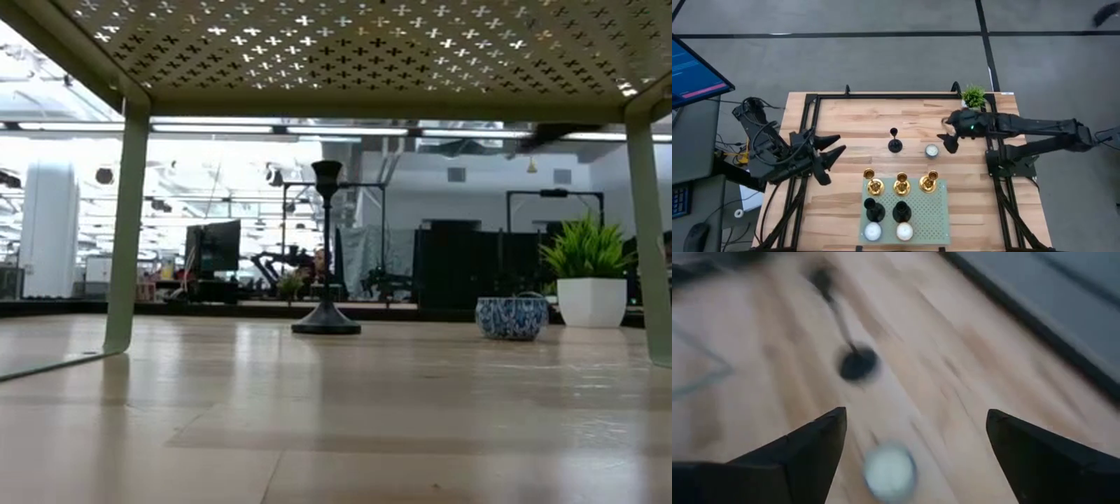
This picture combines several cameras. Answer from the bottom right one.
From where this photo was taken, how far away is the bowl seen at (891, 471)?
(A) 0.120m
(B) 0.248m
(C) 0.514m
(B) 0.248m
To aim at the bowl seen at (891, 471), where should the TCP go, across and up or down?
(A) 0.017m to the left, then 0.126m down
(B) 0.017m to the left, then 0.126m up
(A) 0.017m to the left, then 0.126m down
Where does the lone black holder seen at (846, 335) sit, left or right, with respect to the gripper?
(A) right
(B) left
(B) left
What's the along-axis gap between the gripper tips and the lone black holder seen at (846, 335)?
(A) 0.294m
(B) 0.624m
(A) 0.294m
